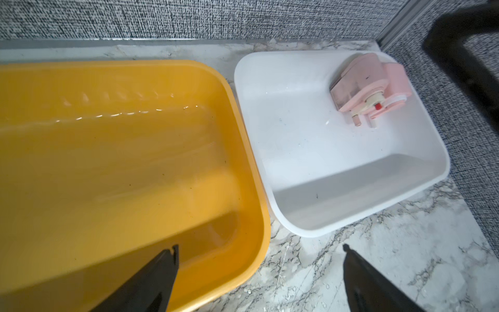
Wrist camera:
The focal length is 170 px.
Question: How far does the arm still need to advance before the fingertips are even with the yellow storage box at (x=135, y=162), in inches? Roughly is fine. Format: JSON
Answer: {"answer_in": 5}

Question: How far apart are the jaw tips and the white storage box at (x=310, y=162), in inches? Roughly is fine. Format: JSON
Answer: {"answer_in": 9}

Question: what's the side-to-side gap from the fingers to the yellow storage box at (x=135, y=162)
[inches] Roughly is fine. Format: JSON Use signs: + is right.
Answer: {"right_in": -6}

